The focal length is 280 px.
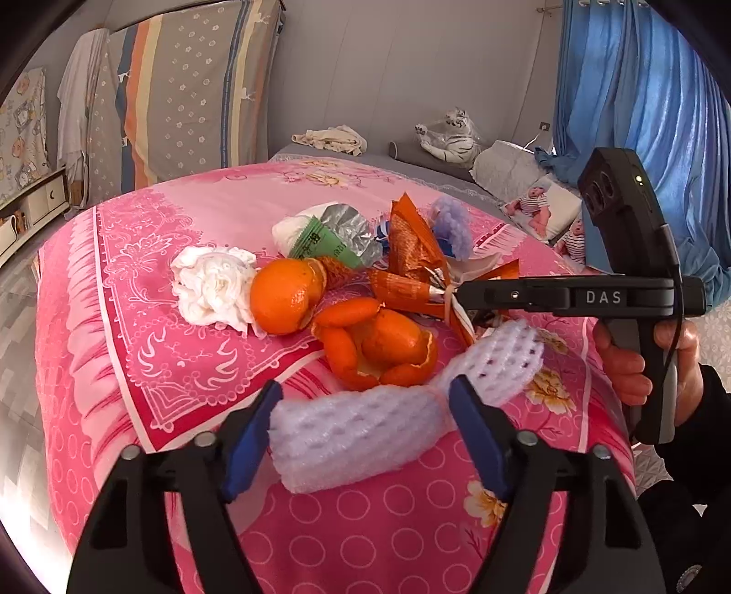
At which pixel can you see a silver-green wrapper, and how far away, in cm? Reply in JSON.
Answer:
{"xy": [333, 238], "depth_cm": 17.7}

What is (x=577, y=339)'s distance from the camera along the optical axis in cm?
23.0

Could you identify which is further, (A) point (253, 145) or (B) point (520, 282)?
(A) point (253, 145)

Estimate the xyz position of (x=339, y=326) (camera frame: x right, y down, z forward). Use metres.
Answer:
(-0.015, 0.008, 0.150)

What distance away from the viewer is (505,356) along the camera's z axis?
0.437 ft

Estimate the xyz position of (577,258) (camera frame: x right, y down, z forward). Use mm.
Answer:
(908, -224, 951)

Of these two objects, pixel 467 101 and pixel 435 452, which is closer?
pixel 435 452

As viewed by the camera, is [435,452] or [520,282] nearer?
[435,452]

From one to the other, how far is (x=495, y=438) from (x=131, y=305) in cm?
23.2

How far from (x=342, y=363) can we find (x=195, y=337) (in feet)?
0.312

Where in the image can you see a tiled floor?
(18, 347)

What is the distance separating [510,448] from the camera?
0.070m

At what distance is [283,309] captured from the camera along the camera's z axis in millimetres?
153

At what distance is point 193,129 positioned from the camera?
4.416 ft

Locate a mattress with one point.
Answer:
(192, 92)

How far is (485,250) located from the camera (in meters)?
0.371

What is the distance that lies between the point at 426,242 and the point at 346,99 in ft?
7.619

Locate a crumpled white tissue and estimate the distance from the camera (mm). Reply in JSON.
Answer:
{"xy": [214, 283], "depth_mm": 146}

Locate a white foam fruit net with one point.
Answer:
(360, 433)

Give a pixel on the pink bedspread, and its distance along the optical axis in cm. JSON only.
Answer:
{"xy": [151, 365], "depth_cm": 12.6}

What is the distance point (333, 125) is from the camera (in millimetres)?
1934

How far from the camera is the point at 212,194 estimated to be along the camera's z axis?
34.7cm

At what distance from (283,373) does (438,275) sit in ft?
0.382
